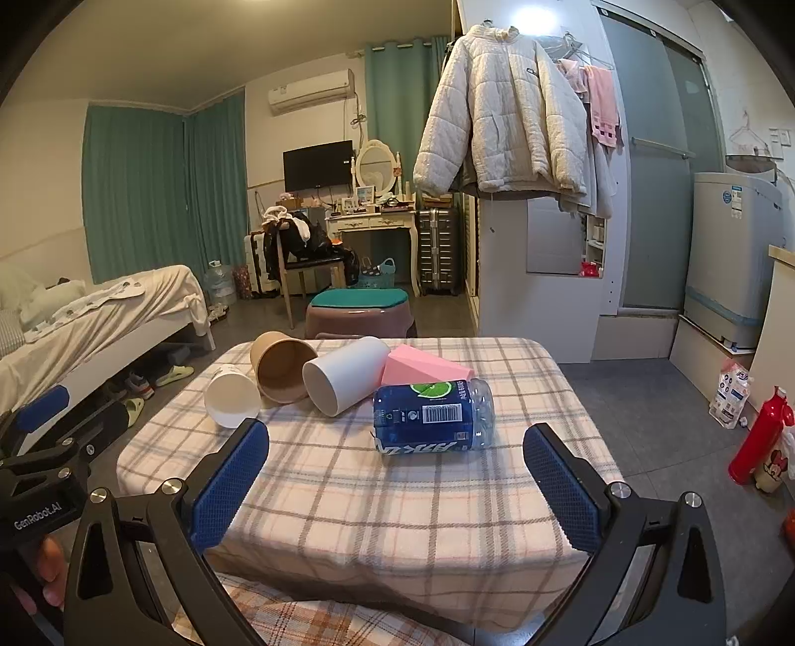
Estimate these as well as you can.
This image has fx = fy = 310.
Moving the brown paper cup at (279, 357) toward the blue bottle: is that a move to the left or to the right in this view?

right

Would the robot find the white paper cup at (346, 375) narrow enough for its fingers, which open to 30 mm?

Nope.

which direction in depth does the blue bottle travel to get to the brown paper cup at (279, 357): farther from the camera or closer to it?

farther

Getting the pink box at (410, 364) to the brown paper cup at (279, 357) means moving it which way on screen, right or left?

left

